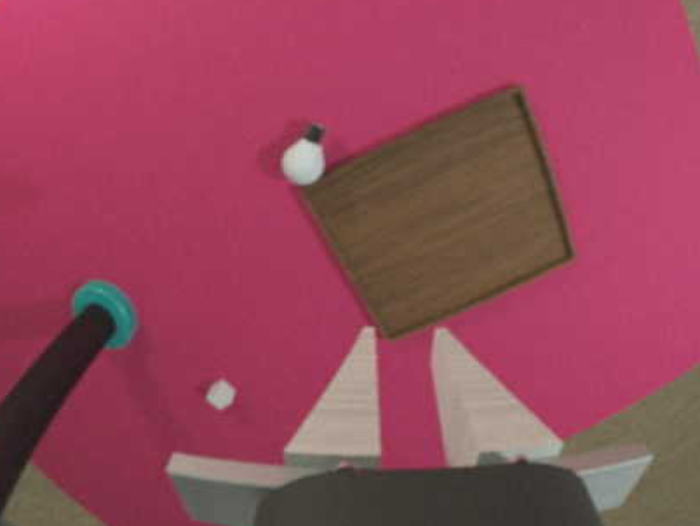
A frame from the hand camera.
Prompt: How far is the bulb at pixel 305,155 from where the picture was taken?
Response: roughly 0.337 m

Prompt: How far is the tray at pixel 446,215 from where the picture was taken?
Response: roughly 0.387 m

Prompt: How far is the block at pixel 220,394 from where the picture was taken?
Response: roughly 0.471 m

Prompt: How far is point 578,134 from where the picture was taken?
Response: roughly 0.349 m

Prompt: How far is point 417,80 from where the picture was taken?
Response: roughly 0.337 m

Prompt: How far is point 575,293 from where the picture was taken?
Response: roughly 0.425 m

